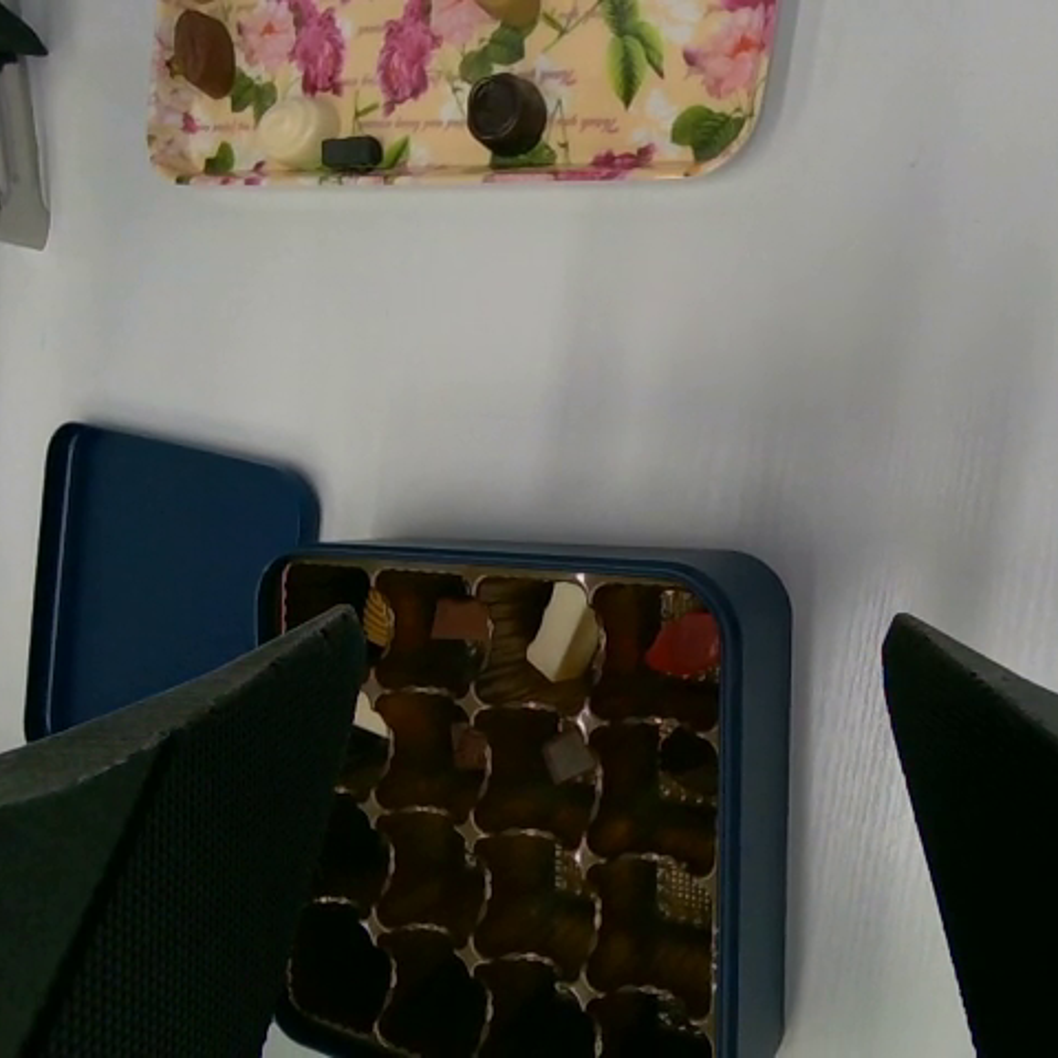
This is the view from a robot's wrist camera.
The real-world width of the small dark chocolate near x=508, y=115 is close to 29 mm.
By my estimate, the tray near x=649, y=87 is 296 mm from the camera.
From the camera's viewpoint, the farther of the small dark chocolate near x=508, y=115 and the brown chocolate near x=203, y=49 is the brown chocolate.
